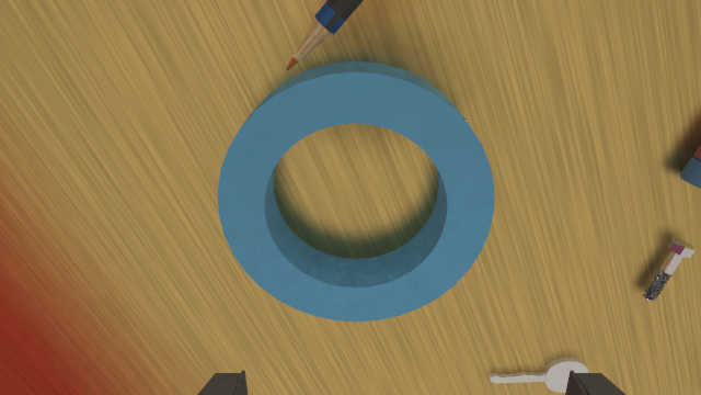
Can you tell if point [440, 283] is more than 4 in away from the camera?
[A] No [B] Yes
B
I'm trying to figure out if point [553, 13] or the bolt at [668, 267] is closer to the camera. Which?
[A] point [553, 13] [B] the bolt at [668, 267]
A
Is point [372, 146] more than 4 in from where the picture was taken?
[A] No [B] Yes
B
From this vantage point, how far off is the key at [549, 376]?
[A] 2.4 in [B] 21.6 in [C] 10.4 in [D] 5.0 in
C
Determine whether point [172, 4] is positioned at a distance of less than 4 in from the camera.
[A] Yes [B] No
B
